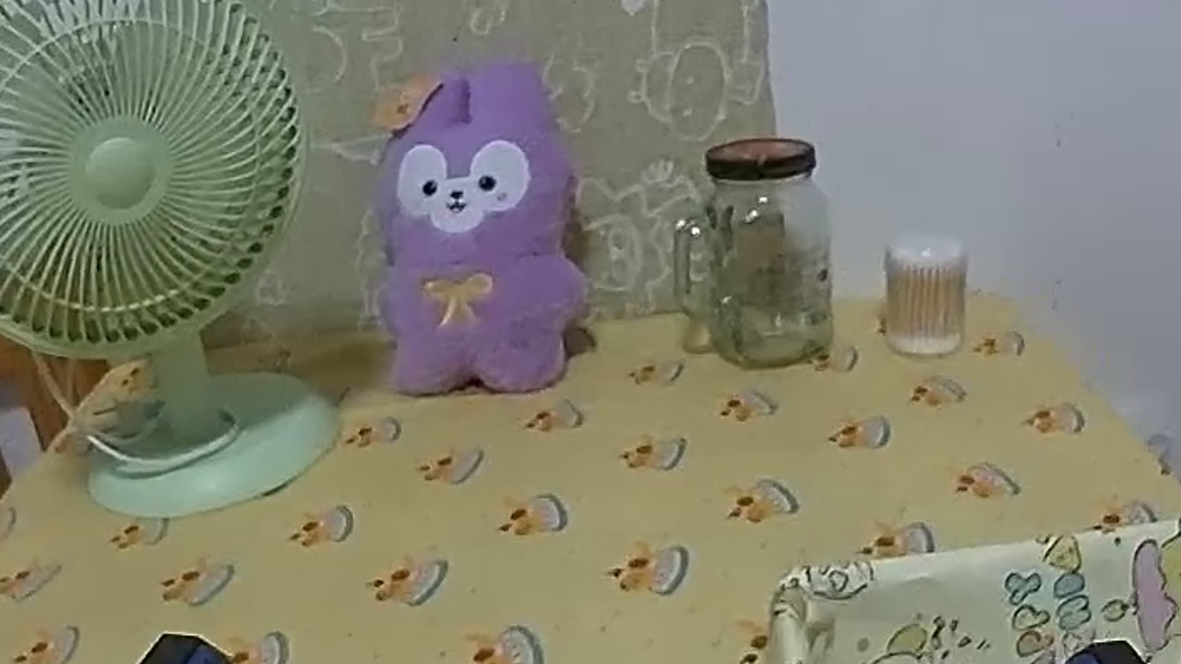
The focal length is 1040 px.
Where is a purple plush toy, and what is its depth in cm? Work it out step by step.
Location: (479, 178)
Edge pixels: (481, 66), (486, 385)
Size in the image = √((486 - 481)² + (385 - 66)²) = 319 px
Physical size ≈ 22.0 cm
Depth = focal length · physical size / size in the image = 1040 · 22.0 / 319 = 71.7 cm
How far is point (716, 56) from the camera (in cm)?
71.4
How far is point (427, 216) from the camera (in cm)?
65.9
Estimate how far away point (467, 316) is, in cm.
65.5
